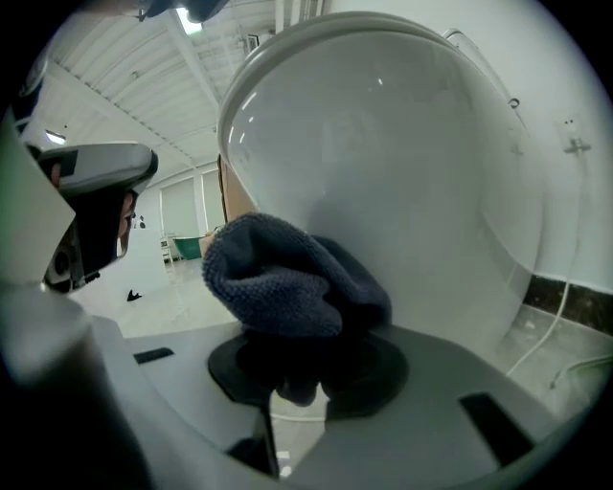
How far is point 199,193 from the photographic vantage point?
3.594m

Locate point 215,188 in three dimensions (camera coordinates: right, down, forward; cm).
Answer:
(-278.6, -156.3, 368.5)

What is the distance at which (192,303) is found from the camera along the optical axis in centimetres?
65.7

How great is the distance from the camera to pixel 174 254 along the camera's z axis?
333.4 cm

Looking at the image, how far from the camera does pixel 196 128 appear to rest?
85.31 inches

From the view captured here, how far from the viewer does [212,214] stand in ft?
12.263

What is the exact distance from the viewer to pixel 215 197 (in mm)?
3712

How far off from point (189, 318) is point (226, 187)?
23.85 inches

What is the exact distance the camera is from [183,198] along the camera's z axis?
350.6cm

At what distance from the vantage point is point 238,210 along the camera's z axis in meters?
0.435

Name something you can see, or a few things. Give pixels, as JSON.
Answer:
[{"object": "bunched cloth", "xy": [288, 278]}]

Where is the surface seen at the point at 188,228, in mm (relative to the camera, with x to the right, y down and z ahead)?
(-3655, -387, 3605)
